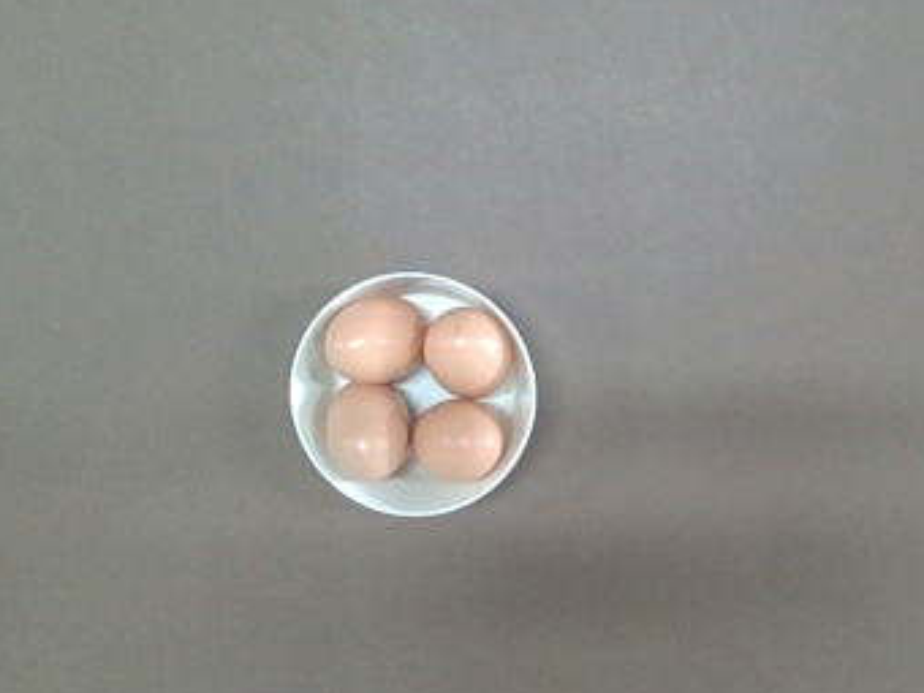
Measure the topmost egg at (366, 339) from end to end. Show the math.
Actual size: about 4.6 cm
Edge pixels: (324, 339), (422, 339)
Apparent size = 422 - 324 = 98 px
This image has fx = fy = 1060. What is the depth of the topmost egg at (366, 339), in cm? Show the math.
Distance from the camera = focal length * actual size / apparent size = 1060 * 4.6 / 98 = 49.8 cm
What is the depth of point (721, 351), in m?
0.551
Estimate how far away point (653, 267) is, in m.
0.546
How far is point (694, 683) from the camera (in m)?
0.574
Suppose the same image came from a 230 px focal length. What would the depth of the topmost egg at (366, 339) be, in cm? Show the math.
Distance from the camera = focal length * actual size / apparent size = 230 * 4.6 / 98 = 10.8 cm
